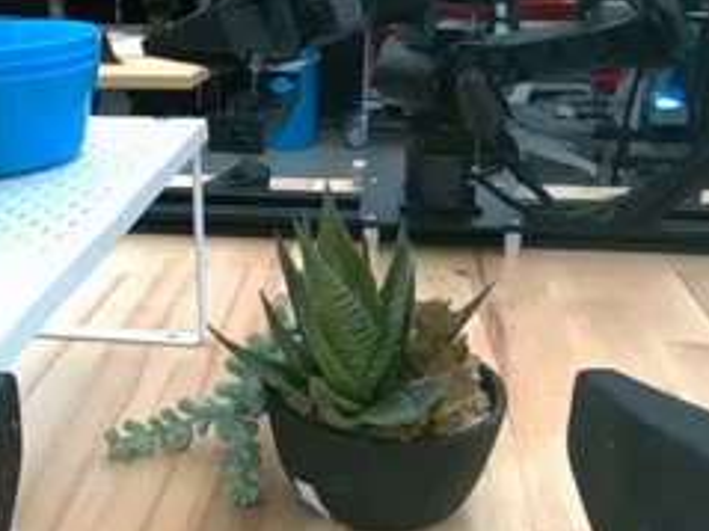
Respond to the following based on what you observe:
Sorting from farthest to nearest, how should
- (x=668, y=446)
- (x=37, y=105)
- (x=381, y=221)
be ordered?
(x=381, y=221), (x=37, y=105), (x=668, y=446)

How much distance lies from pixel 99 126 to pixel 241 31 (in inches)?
4.61

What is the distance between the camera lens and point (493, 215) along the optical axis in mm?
793

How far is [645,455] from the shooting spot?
0.096m

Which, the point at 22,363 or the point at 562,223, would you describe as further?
the point at 562,223

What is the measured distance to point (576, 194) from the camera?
89.2cm

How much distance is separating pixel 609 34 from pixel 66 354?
51.9cm

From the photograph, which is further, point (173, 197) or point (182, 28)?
point (173, 197)

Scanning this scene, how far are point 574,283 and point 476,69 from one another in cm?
17.1

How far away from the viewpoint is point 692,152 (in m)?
0.795

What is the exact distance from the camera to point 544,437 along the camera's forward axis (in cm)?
50.9

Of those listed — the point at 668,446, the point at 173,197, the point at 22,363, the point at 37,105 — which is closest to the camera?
the point at 668,446

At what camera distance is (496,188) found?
2.684ft

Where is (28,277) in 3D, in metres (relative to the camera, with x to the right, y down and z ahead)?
(-0.107, 0.004, 0.303)

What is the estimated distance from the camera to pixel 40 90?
1.402ft

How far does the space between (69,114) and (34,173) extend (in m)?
0.034

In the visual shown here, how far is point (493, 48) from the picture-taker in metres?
0.734

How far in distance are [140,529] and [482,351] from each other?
26.2 cm

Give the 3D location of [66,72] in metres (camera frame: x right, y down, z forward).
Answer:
(-0.135, -0.090, 0.435)

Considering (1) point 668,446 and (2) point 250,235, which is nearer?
(1) point 668,446

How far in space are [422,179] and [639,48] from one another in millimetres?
226

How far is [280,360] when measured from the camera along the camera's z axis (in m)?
0.394

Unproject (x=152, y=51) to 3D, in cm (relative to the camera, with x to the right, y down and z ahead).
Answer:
(-12.9, -13.5, 59.5)
